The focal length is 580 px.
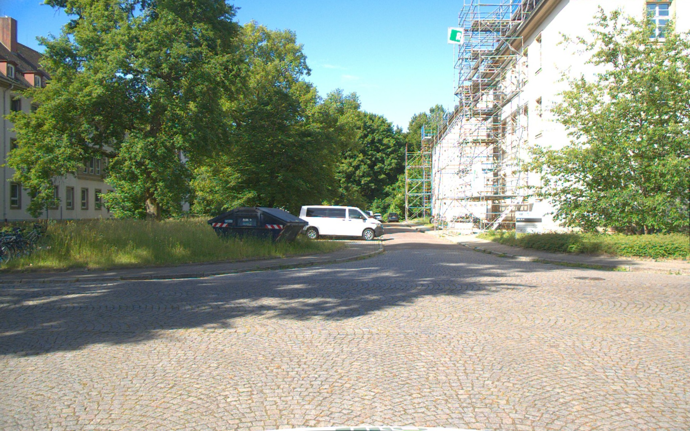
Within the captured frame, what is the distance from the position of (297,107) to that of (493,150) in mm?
23302

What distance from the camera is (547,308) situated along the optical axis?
30.5 ft

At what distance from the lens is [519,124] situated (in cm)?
3765

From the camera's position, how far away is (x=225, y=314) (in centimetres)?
873

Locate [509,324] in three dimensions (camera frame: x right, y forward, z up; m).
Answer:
(2.20, 8.03, -1.48)

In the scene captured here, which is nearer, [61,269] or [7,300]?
[7,300]

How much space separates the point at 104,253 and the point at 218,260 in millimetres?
3386

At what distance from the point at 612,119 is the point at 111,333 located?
67.9ft

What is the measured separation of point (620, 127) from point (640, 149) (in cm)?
244

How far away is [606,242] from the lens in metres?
20.2

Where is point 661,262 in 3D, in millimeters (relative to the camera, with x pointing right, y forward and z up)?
(9293, 17360, -1451)

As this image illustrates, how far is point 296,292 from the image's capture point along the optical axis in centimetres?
1096

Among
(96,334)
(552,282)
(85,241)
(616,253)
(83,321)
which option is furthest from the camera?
(616,253)

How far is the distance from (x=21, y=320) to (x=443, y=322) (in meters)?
6.13

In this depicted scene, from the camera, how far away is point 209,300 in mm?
10003

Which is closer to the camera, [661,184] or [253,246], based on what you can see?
[253,246]

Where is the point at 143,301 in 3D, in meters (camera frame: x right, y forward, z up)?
(-3.60, 10.08, -1.48)

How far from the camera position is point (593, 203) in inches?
935

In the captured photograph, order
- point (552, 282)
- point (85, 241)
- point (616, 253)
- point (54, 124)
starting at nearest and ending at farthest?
point (552, 282) → point (85, 241) → point (616, 253) → point (54, 124)

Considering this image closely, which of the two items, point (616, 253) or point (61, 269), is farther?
point (616, 253)

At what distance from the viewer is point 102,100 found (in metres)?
37.0

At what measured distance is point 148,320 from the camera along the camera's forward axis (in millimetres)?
8245

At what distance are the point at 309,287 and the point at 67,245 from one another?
941cm
